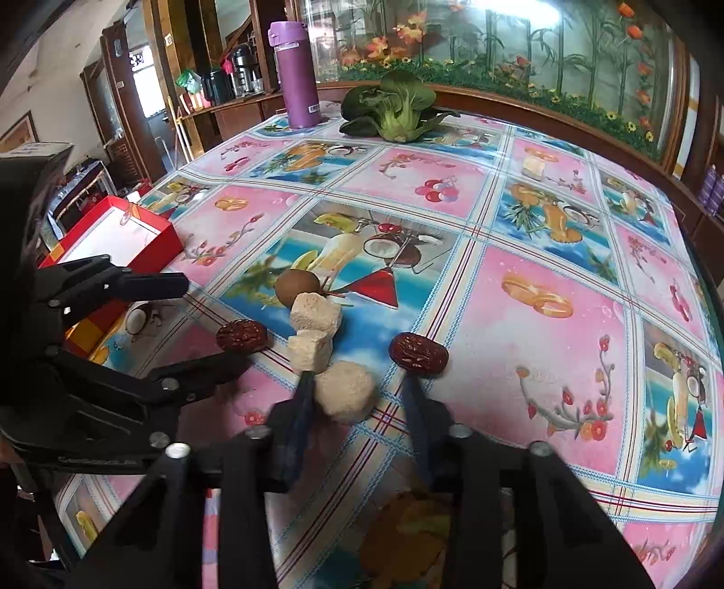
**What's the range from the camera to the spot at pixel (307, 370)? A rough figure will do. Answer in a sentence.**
The depth at the spot at pixel (307, 370) is 12 cm.

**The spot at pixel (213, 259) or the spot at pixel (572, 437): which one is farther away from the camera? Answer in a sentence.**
Between the spot at pixel (213, 259) and the spot at pixel (572, 437), the one lying at greater depth is the spot at pixel (213, 259).

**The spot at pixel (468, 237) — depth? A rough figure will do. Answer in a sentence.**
The depth at the spot at pixel (468, 237) is 19 cm.

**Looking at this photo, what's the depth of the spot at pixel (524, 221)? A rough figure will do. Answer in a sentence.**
The range from the camera to the spot at pixel (524, 221) is 20 cm.

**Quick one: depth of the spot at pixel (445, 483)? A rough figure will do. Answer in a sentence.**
Judging by eye, the spot at pixel (445, 483) is 6 cm from the camera.

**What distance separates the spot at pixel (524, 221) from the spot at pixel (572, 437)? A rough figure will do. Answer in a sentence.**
Measured point to point, the spot at pixel (524, 221) and the spot at pixel (572, 437) are 18 cm apart.

